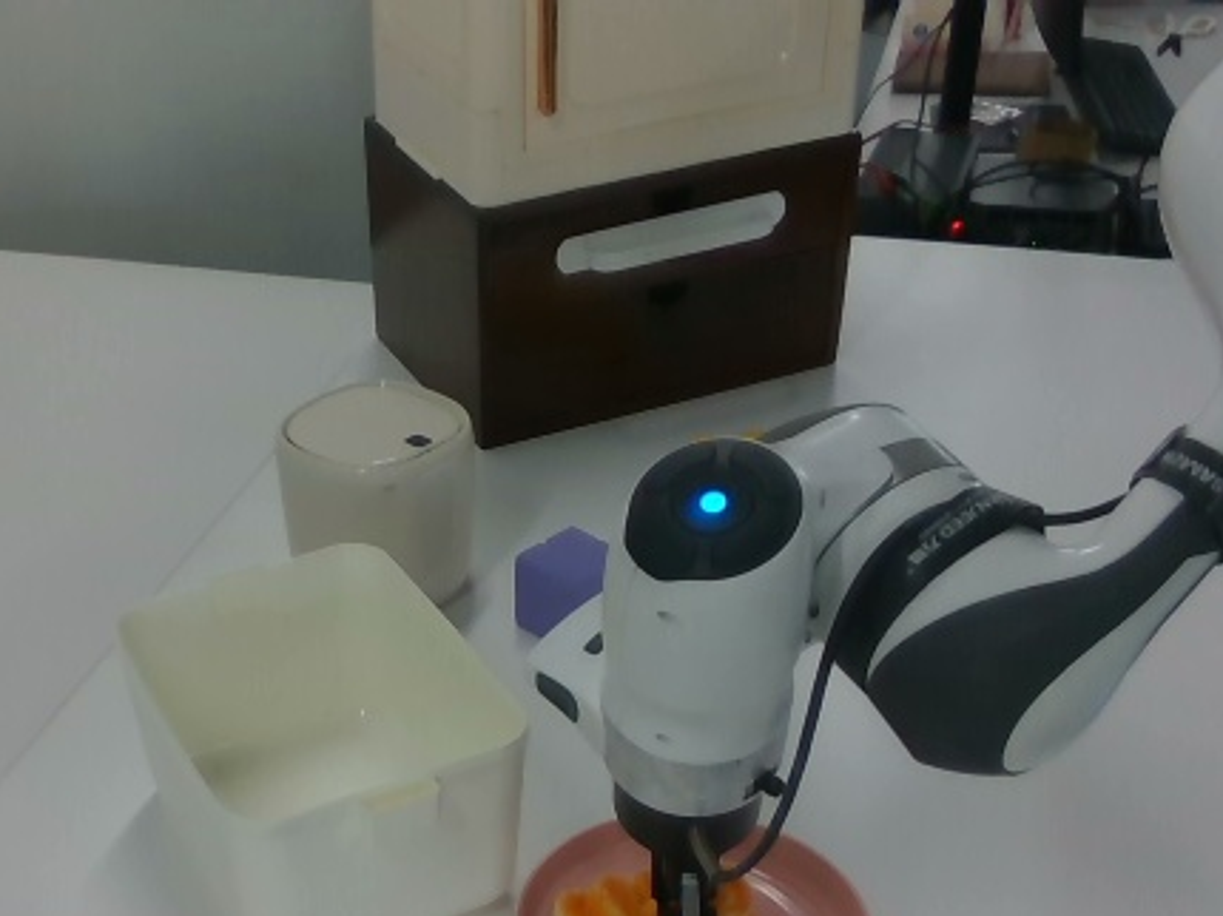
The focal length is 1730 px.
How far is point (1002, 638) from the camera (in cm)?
67.6
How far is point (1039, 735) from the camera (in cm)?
68.7
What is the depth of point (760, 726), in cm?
76.0
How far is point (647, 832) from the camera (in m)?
0.848
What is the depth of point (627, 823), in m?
0.860
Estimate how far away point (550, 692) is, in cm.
84.4
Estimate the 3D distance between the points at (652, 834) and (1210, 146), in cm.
38.2
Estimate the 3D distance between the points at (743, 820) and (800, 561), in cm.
19.4
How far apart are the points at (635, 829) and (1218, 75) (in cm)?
41.3
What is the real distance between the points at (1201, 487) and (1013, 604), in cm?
8.5
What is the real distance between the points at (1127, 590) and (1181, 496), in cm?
4.3
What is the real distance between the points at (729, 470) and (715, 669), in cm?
8.1
